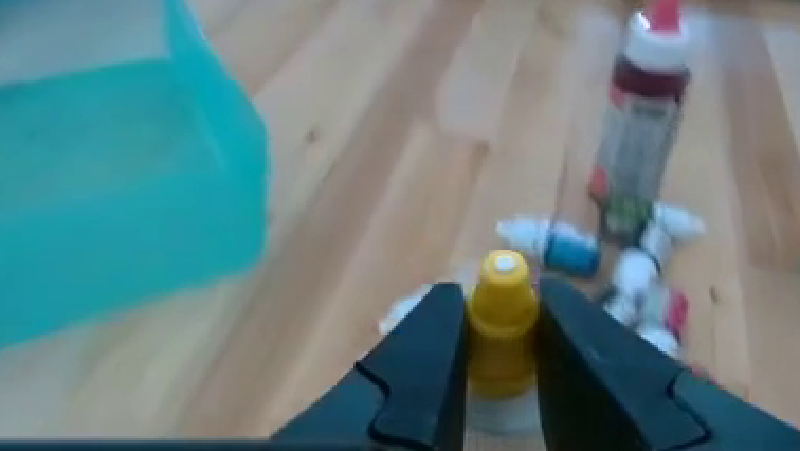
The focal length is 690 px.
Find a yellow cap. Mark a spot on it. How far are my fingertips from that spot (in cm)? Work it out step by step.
Where the fingertips would meet: pixel (506, 316), depth ≈ 11.0 cm
Yellow cap: pixel (502, 308), depth ≈ 9.7 cm
Ahead = object depth - fingertip depth = 9.7 - 11.0 = -1.3 cm
Right of the fingertips ≈ -0.2 cm
Down from the fingertips ≈ -0.3 cm
Straight-line distance = sqrt(ahead^2 + right^2 + down^2) = sqrt((-1.3)^2 + (-0.2)^2 + (-0.3)^2) = 1.3 cm
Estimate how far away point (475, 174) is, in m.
0.377
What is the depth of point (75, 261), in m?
0.262
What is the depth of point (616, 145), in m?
0.328
